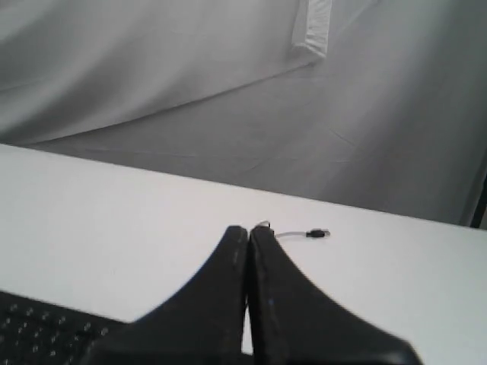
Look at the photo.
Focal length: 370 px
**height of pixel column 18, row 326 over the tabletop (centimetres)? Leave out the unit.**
2.4

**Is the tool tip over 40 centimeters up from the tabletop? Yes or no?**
No

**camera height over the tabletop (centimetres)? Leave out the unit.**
33.4

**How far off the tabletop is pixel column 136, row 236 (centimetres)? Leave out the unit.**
0.0

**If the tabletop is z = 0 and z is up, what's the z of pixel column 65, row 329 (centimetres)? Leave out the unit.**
2.3

